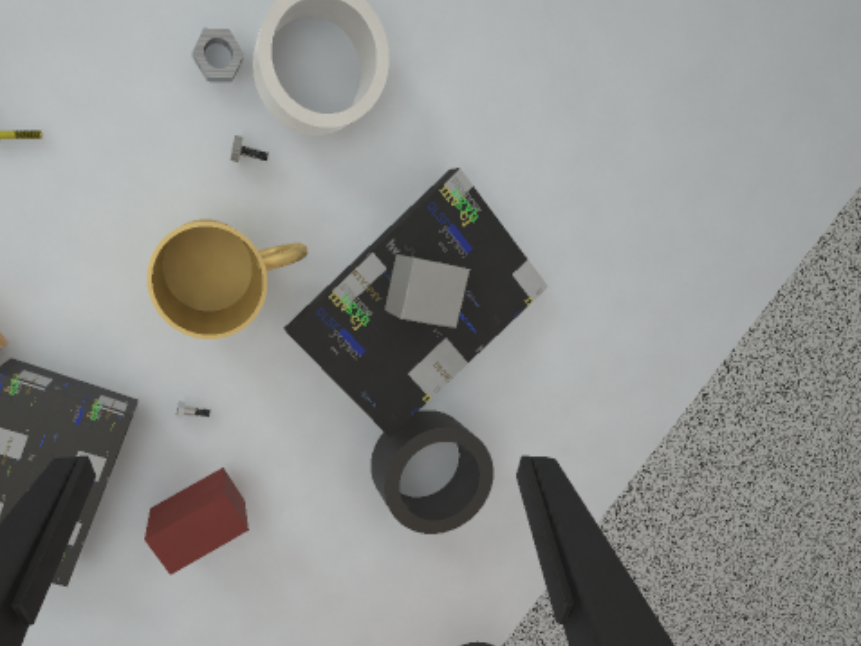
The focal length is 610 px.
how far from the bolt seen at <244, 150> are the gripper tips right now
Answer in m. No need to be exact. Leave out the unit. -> 0.39
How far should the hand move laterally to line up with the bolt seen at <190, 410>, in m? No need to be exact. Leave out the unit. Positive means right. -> -0.13
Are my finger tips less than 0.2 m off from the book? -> no
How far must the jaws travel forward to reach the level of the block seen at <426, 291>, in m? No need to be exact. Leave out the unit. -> 0.31
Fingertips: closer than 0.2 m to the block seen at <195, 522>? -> no
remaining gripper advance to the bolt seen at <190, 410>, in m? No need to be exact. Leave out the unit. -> 0.28
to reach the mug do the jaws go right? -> no
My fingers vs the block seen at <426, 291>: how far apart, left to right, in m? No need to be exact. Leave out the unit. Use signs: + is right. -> +0.07
